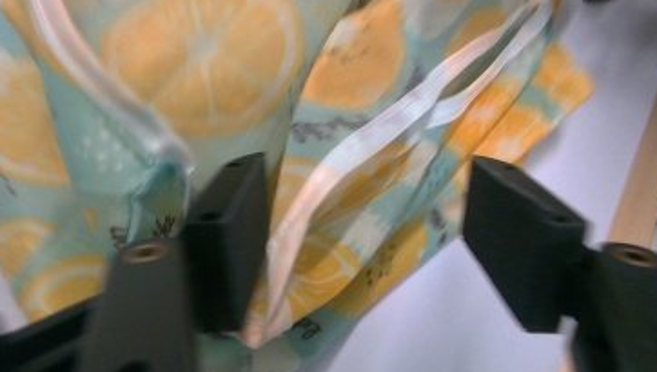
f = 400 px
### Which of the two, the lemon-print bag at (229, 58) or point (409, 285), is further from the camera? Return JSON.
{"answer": "point (409, 285)"}

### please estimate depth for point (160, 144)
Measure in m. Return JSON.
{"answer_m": 0.088}

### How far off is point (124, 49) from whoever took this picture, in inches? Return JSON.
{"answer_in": 3.7}

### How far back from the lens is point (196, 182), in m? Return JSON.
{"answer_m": 0.096}

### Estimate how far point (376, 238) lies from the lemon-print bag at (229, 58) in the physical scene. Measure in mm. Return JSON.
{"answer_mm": 64}

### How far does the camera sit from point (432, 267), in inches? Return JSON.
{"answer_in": 5.6}

